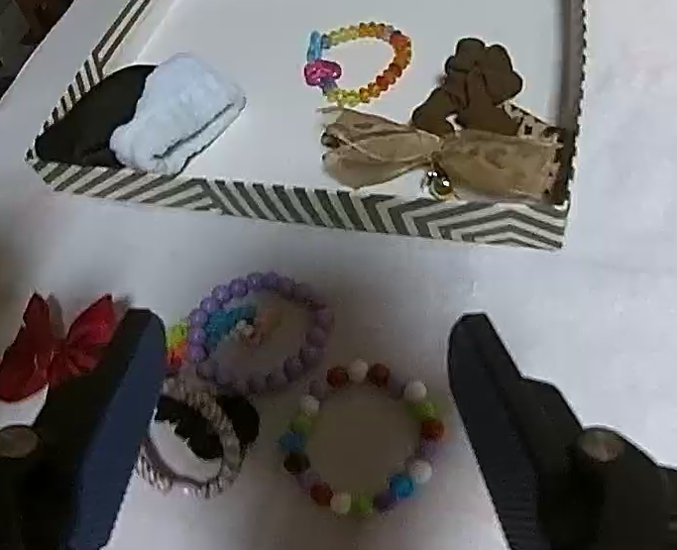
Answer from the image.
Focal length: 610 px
Q: Guess how far pixel 260,221 is from the lens. Answer in a sentence.
A: I'd estimate 32.4 centimeters.
Q: Judging from the image, how far is pixel 651,290 from pixel 260,221? Tell me briefly.
A: 20.2 centimeters
Q: Please give distance of pixel 233,133 from pixel 592,365. Tell me briefly.
A: approx 24.6 centimeters
